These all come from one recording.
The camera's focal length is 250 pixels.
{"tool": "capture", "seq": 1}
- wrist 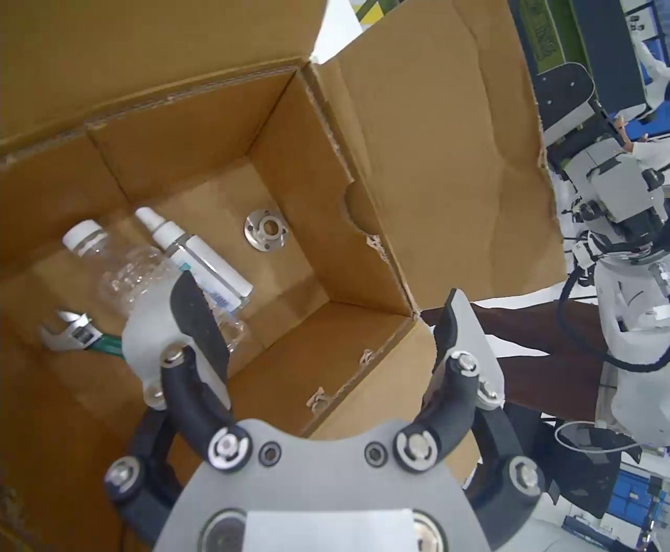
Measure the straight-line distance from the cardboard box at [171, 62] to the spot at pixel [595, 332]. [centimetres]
About 103.6 centimeters apart.
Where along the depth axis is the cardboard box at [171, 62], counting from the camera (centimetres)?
13.5 centimeters from the camera.
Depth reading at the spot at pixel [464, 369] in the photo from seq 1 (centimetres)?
About 8.1 centimeters.
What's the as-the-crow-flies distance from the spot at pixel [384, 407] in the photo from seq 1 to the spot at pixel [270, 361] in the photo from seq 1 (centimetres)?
Approximately 14.4 centimeters.
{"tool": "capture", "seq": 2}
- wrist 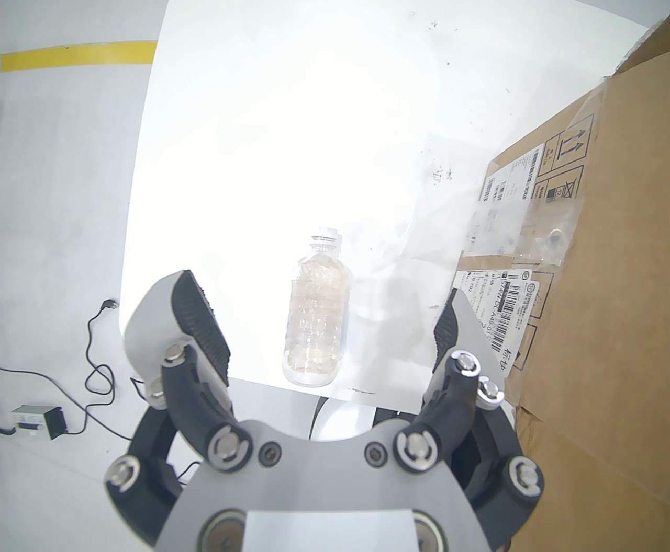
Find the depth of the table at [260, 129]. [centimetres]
31.9 centimeters.
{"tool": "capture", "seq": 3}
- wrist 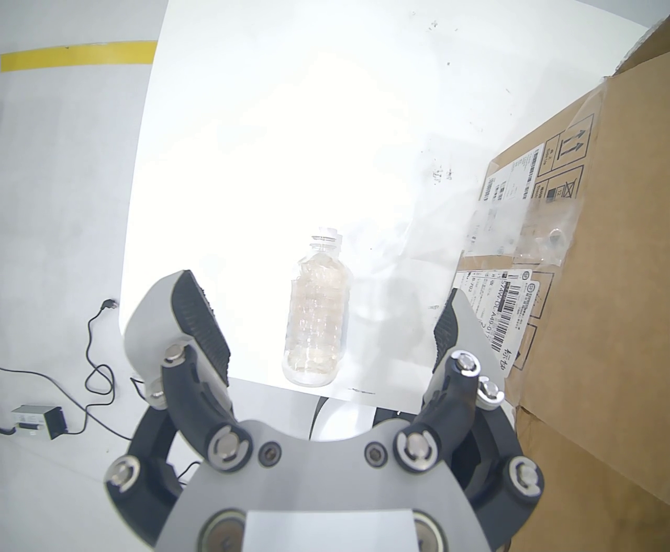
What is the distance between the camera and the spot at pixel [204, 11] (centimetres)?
I'd say 30.9 centimeters.
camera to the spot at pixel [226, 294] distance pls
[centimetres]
Estimated at 33.9 centimeters.
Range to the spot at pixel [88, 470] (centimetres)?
It's about 105.9 centimeters away.
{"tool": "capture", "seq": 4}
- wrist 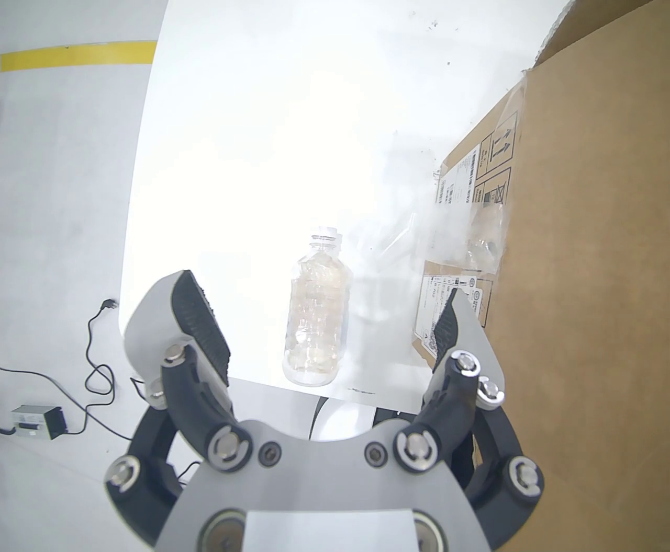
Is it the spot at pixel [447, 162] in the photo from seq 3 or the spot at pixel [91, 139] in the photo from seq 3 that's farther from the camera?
The farther one is the spot at pixel [91, 139] in the photo from seq 3.
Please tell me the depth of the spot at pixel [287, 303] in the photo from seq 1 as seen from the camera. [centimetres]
Estimated at 33.8 centimeters.
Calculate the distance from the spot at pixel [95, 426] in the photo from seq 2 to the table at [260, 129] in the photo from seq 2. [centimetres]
Around 146.0 centimeters.
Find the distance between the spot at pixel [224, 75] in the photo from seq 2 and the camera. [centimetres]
Somewhere near 31.5 centimeters.
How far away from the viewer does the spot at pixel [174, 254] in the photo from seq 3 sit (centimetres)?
The depth is 33.9 centimeters.
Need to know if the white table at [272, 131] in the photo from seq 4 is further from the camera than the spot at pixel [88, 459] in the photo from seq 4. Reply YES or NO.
NO
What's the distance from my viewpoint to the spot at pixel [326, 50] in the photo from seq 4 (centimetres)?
30.4 centimeters from the camera.
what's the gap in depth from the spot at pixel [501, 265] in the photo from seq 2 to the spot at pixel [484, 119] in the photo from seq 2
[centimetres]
Estimated 7.0 centimeters.
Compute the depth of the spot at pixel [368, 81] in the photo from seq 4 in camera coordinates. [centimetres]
Maybe 30.4 centimeters.
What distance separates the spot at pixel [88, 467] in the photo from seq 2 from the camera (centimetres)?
That's 105.7 centimeters.
